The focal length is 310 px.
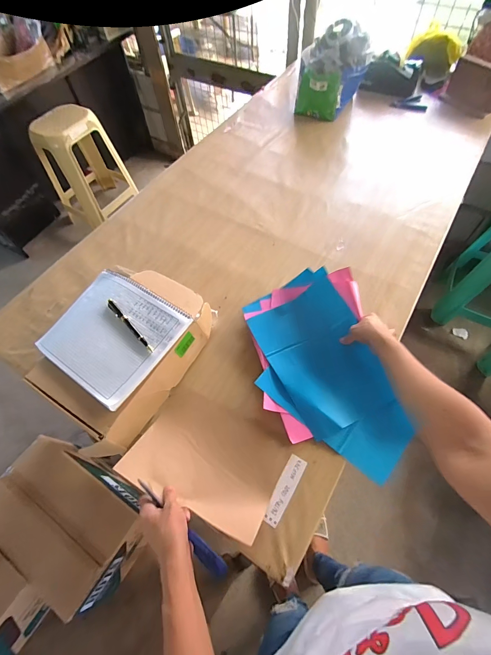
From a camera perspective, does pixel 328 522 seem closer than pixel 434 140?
No

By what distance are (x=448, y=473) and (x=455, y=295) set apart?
1755 mm

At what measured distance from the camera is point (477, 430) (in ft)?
1.068

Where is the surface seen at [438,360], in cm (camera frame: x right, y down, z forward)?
(110.3, 18.7, 175.3)

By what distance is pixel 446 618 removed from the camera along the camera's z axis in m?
0.202

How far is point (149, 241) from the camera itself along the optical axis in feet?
2.807

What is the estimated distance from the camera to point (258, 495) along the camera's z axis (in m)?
0.528

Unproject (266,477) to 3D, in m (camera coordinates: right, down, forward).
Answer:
(0.038, 0.266, 0.542)

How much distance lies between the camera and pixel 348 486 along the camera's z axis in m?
1.363

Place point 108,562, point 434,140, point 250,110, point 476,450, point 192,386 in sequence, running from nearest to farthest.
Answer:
point 476,450 → point 192,386 → point 108,562 → point 434,140 → point 250,110

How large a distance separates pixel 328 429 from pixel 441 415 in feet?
0.740

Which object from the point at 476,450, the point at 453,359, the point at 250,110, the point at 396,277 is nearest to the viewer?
the point at 476,450

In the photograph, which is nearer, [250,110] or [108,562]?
[108,562]

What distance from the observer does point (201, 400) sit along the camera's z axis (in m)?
0.617

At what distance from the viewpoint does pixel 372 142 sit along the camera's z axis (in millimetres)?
1126

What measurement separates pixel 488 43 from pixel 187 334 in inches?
65.63

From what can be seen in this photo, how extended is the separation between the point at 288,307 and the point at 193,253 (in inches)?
12.22

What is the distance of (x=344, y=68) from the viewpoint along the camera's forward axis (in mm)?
1060

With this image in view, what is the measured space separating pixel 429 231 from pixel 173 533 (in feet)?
2.998

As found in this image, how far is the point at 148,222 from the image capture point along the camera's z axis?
895mm

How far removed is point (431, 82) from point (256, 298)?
130.7 cm

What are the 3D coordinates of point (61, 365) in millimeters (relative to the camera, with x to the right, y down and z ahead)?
(-339, 70, 565)

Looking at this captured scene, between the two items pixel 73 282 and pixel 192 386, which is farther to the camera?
pixel 73 282
